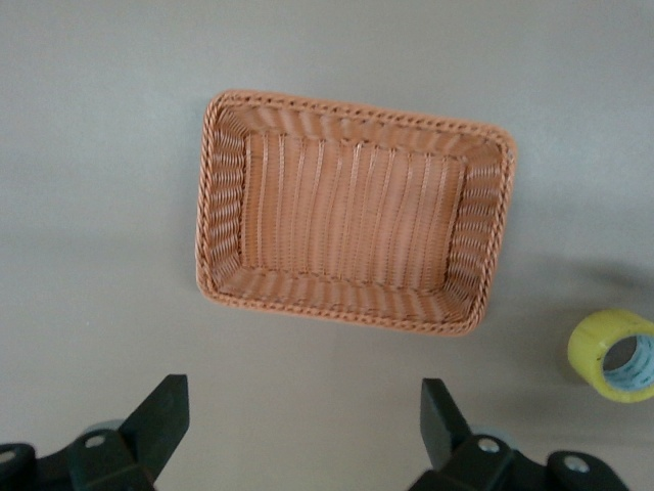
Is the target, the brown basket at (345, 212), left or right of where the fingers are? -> right
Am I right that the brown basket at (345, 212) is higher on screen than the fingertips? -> yes
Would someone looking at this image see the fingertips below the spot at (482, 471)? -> no
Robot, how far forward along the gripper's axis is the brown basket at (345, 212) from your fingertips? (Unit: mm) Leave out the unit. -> 355
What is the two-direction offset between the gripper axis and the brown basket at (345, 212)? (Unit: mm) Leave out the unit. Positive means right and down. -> (30, -80)
